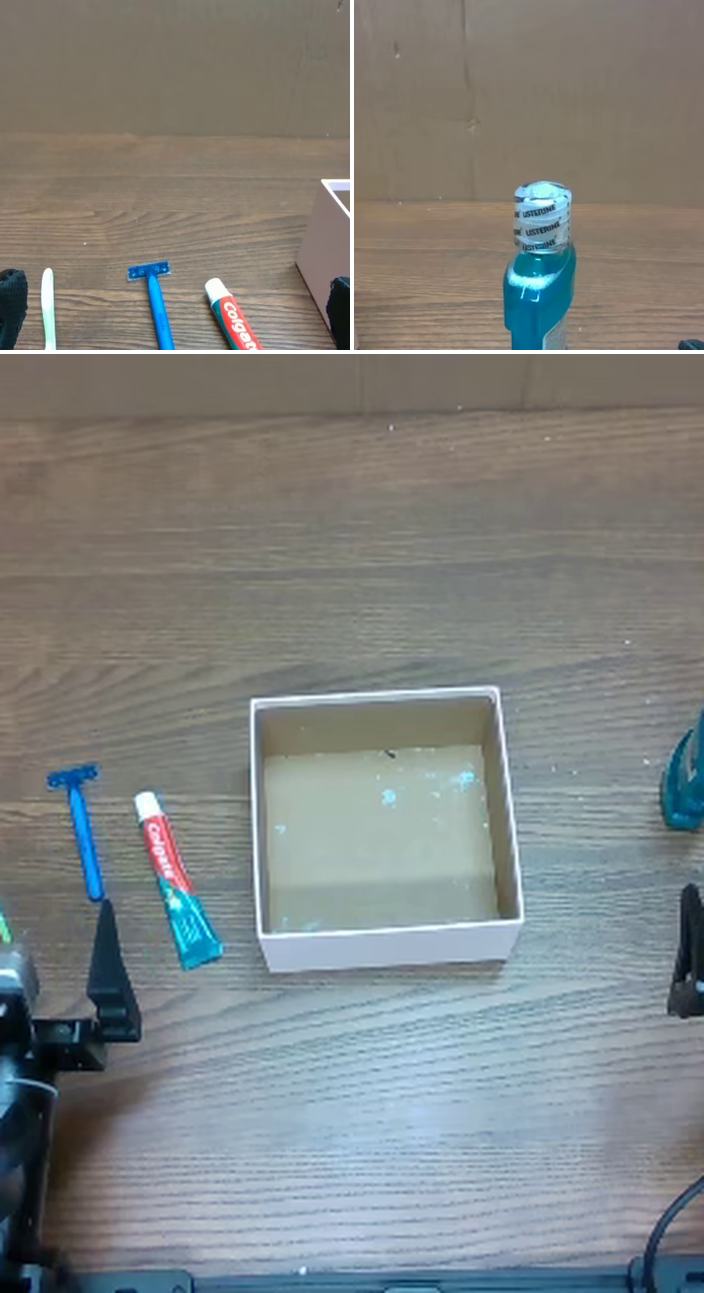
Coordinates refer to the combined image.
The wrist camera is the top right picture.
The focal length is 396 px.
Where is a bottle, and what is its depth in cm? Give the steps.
Pixel: (538, 328)
Opposite edges: (504, 307), (567, 311)
Size in the image = √((567 − 504)² + (311 − 307)²) = 63 px
Physical size ≈ 3.6 cm
Distance from the camera = focal length × physical size / size in the image = 396 × 3.6 / 63 = 22.6 cm
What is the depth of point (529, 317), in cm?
21.1
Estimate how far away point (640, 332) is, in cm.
35.9
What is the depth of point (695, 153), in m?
0.558
